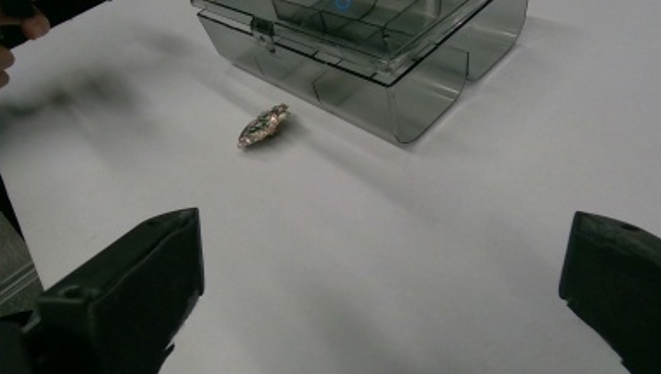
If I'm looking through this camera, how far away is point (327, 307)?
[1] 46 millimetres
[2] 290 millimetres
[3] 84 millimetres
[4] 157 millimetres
4
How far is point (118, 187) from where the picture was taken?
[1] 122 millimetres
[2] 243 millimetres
2
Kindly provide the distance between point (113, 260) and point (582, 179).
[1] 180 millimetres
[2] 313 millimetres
1
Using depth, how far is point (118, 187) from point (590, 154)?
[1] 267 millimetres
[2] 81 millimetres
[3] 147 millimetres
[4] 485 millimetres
1
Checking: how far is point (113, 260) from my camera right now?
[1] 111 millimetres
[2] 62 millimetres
2
